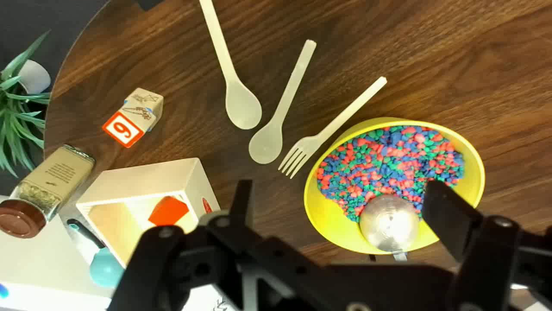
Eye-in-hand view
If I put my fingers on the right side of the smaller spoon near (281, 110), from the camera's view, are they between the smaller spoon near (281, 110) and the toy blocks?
no
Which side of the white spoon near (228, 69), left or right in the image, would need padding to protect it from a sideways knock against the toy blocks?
left
